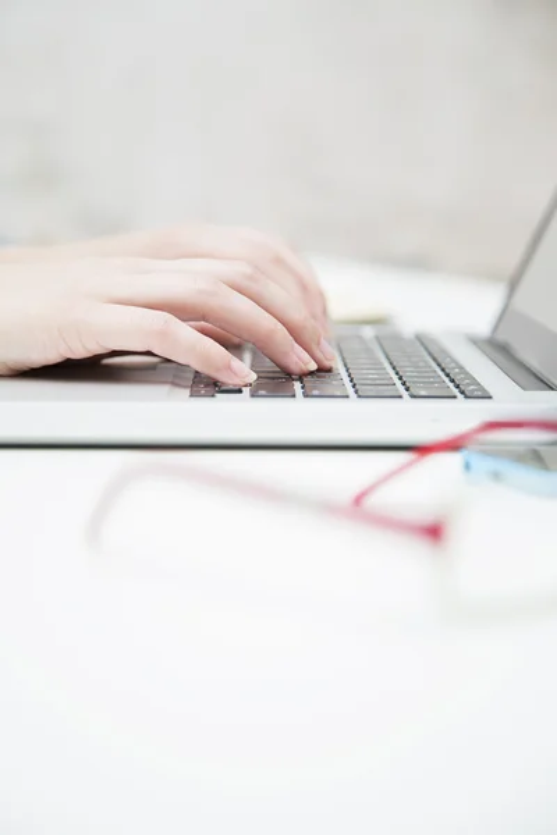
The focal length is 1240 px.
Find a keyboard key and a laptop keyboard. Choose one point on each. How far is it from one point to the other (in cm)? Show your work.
Keyboard key: pixel (432, 393), depth: about 44.8 cm
Laptop keyboard: pixel (362, 373), depth: about 48.2 cm
Gap across the image: about 2.4 cm
Depth gap = 48.2 - 44.8 = 3.4 cm
Straight-line distance = sqrt(gap across the image^2 + depth gap^2) = sqrt(2.4^2 + 3.4^2) = 4.2 cm
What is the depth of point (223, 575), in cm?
34.3
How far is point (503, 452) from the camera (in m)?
0.41
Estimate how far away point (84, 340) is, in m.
0.45
